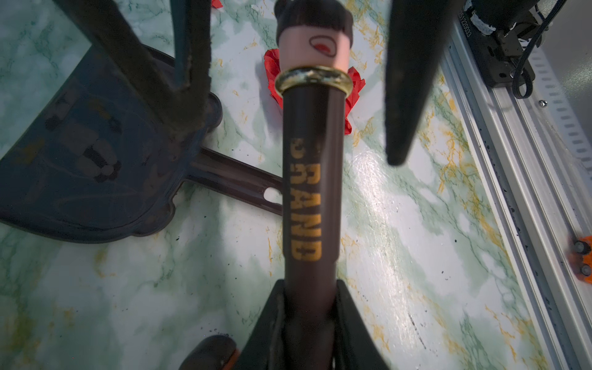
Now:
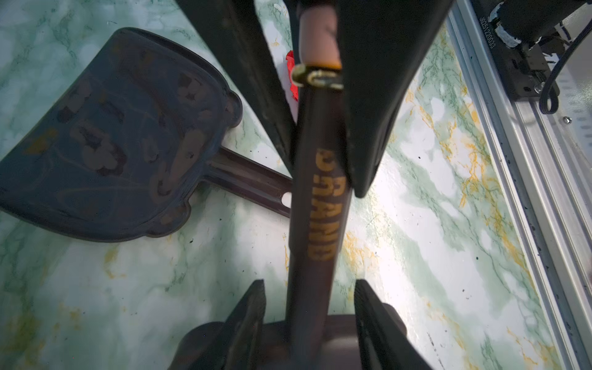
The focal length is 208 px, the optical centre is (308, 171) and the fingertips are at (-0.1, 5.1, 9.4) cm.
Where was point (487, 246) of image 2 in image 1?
[465, 229]
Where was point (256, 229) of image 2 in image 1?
[240, 224]
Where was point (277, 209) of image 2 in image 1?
[259, 205]
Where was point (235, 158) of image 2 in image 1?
[217, 157]
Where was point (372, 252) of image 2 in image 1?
[353, 241]
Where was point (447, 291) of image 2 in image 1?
[427, 274]
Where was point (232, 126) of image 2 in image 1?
[212, 127]
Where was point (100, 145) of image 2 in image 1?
[91, 149]
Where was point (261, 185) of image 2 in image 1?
[244, 182]
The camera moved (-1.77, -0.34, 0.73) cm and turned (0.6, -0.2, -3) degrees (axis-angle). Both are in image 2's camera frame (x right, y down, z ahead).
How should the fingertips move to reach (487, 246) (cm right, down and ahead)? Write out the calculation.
Match in image 1: (465, 229)
Lens distortion: small
Corrected for the turn = (465, 229) rotated by (-0.6, 0.2, 3) degrees = (463, 240)
Shift in x = 463 - 487 = -24 px
Pixels from centre = 463 - 308 = 155 px
Depth = (focal length · move right - pixels from centre · move ahead) / shift = (208 · (-1.77) - 155 · 0.73) / (-24) = (-368.16 - 113.15) / (-24) = -481.31 / (-24) = 20.1 cm
Right of the camera ≈ 17.3 cm
Down from the camera ≈ 6.9 cm
From the fingertips = (right, down, depth) - fingertips = (17.3, 6.9, 20.1) - (-0.1, 5.1, 9.4) = (17.4, 1.8, 10.7) cm
Between the fingers? no
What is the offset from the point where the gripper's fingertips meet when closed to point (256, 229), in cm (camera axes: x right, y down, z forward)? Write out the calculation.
Match in image 1: (240, 224)
Lens distortion: small
Corrected for the turn = (240, 224) rotated by (-0.6, 0.2, 3) degrees = (238, 223)
Shift in x = 238 - 256 = -18 px
Pixels from centre = 238 - 308 = -70 px
Depth = (focal length · move right - pixels from centre · move ahead) / shift = (208 · (-1.77) - (-70) · 0.73) / (-18) = (-368.16 - (-51.1)) / (-18) = -317.06 / (-18) = 17.6 cm
Right of the camera ≈ -4.4 cm
Down from the camera ≈ 4.6 cm
From the fingertips = (right, down, depth) - fingertips = (-4.4, 4.6, 17.6) - (-0.1, 5.1, 9.4) = (-4.3, -0.5, 8.2) cm
Between the fingers? no
